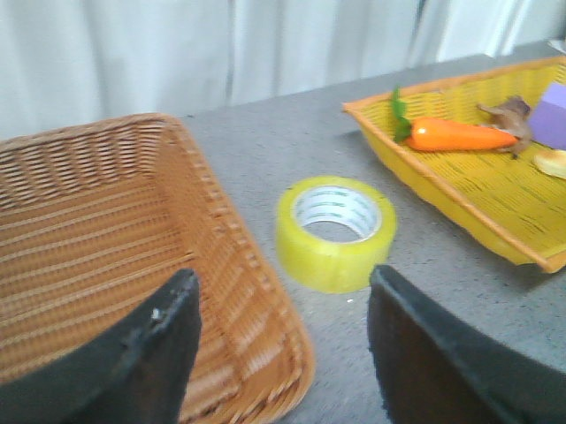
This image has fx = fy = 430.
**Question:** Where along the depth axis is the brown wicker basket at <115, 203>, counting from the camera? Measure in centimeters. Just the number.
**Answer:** 43.9

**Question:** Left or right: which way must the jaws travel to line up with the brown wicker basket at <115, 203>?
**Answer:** left

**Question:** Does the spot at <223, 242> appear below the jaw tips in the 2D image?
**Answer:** no

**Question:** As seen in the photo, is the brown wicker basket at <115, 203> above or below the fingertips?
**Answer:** above

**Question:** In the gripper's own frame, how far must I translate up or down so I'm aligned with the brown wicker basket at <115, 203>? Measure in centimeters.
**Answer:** 9.1 down

